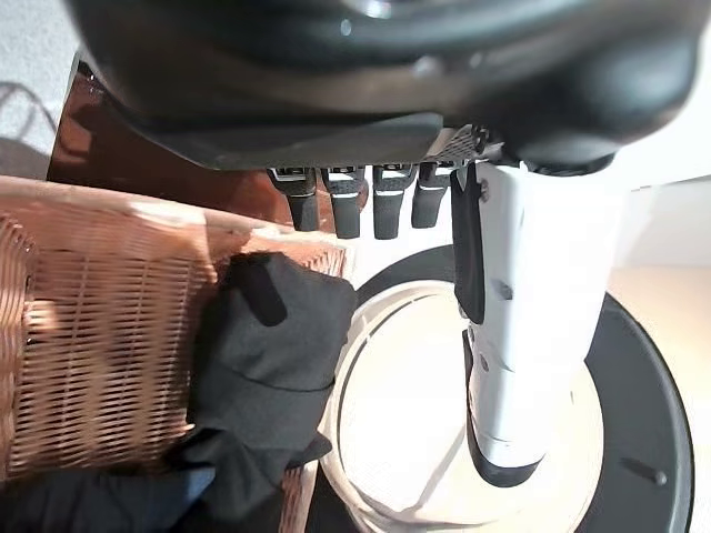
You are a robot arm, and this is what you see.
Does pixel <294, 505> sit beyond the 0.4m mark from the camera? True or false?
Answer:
false
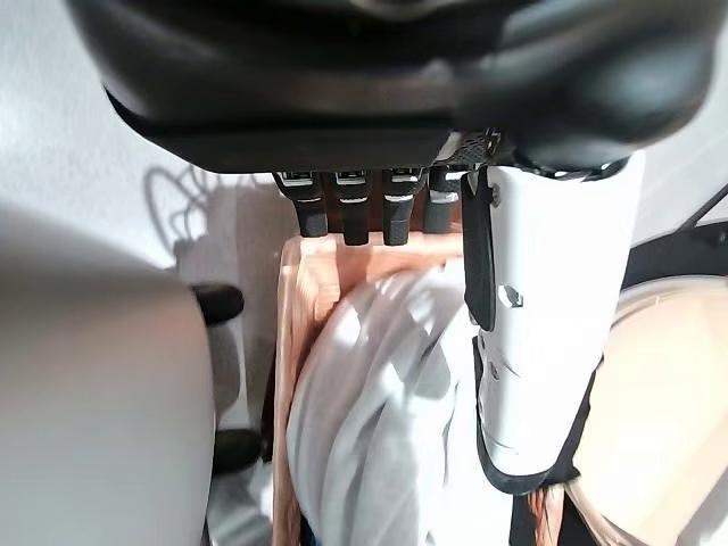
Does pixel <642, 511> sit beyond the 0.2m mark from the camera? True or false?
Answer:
true
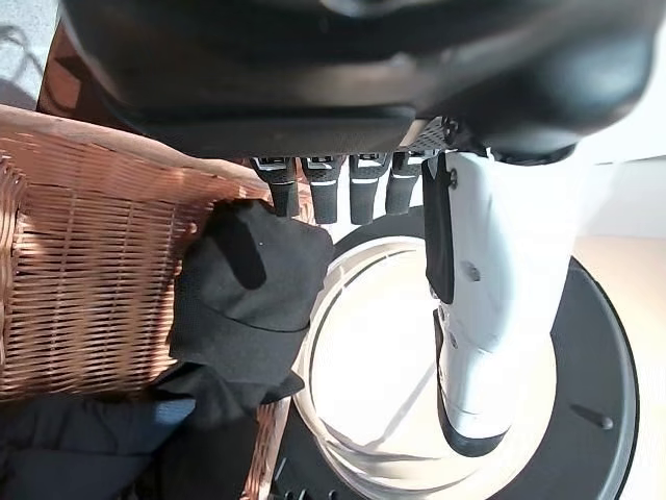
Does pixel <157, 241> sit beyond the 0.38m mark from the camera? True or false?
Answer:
false
